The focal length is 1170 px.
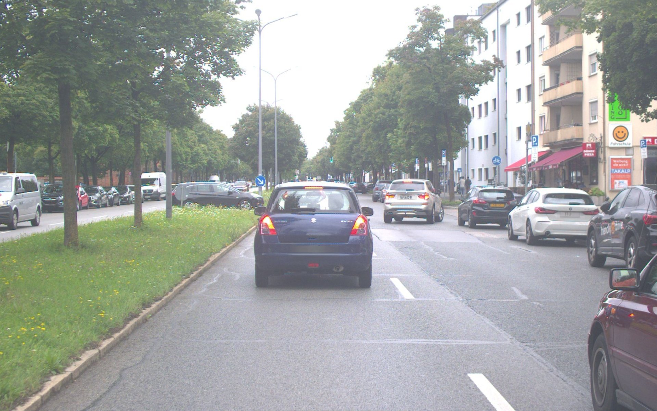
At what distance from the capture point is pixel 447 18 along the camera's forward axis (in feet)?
233

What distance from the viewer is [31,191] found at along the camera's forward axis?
4042 cm

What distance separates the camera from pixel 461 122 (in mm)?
77817

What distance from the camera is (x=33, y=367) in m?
8.19

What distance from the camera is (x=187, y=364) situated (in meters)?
9.68

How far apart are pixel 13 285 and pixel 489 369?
5.95m

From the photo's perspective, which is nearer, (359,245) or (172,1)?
(359,245)

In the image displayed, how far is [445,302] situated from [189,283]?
350 cm

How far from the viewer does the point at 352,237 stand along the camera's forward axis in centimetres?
1590

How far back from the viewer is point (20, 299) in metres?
12.1

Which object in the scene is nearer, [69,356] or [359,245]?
[69,356]

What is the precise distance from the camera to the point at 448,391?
8564 millimetres

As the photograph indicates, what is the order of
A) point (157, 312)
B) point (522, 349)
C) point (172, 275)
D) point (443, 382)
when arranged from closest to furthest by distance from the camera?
point (443, 382), point (522, 349), point (157, 312), point (172, 275)

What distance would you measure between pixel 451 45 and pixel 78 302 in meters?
60.9

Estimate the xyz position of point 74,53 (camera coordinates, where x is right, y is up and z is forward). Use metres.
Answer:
(-3.95, 2.30, 18.41)

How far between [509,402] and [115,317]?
4.44 metres

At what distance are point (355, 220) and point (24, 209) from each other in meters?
26.4

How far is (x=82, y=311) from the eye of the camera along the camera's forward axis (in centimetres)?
1150

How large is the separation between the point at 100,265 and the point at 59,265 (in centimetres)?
65

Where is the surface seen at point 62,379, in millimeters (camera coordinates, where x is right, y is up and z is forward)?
(-1892, -1266, 8407)

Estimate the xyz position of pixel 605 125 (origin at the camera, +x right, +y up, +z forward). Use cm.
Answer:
(1602, 430, 6719)

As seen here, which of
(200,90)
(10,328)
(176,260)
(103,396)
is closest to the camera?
(103,396)

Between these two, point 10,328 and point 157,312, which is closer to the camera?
point 10,328
